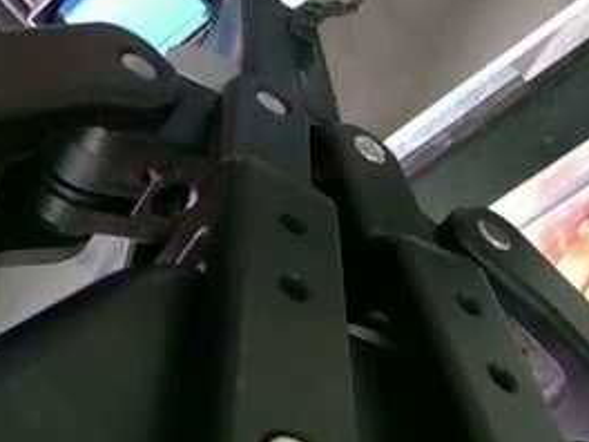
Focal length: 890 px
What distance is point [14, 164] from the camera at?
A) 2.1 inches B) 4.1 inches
B)
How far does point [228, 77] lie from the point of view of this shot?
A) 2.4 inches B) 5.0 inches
B)
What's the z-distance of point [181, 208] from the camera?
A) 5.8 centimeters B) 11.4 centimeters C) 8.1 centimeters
B)
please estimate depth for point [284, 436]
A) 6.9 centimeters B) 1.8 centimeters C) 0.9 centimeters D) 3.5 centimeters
A)
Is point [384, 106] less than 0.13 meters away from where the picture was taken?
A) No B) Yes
A)
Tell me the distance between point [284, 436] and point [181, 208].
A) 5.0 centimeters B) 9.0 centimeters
A)
